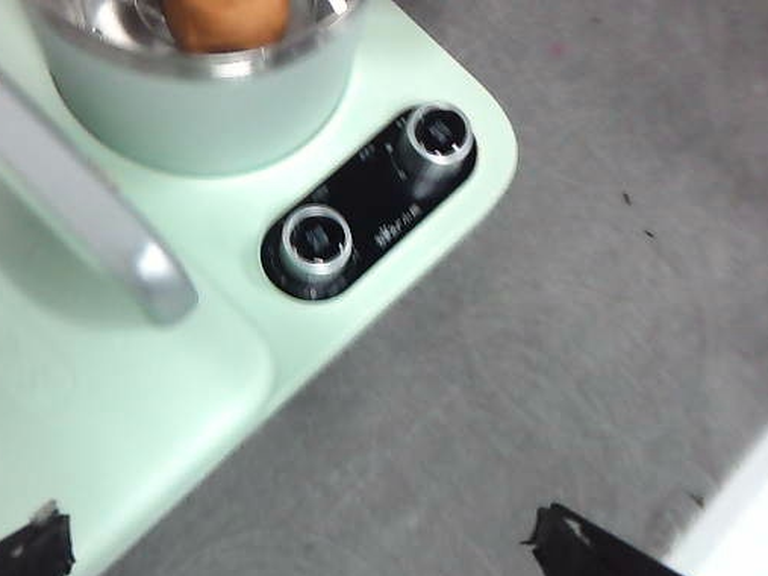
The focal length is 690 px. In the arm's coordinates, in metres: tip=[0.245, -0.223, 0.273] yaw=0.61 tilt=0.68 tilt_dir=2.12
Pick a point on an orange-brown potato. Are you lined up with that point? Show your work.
Orange-brown potato: at (205, 26)
Where the gripper would land, going straight down: (284, 571)
Gap right in the picture ≈ -0.037 m
Gap up in the picture ≈ 0.215 m
Picture right, in the arm's axes = (cos(yaw), sin(yaw)) = (cos(0.61), sin(0.61)) = (0.820, 0.573)
Picture up, in the arm's axes = (-sin(yaw), cos(yaw)) = (-0.573, 0.820)
Move = gap right * picture right + gap up * picture up = -0.037 * (0.820, 0.573) + 0.215 * (-0.573, 0.820) = (-0.154, 0.155) m
Goal = tip + move = (0.245, -0.223) + (-0.154, 0.155) = (0.091, -0.068) m
Distance to move = sqrt((-0.154)^2 + 0.155^2) = 0.218 m
Lined up (within 0.02 m)? 0.218 >= 0.02, so no
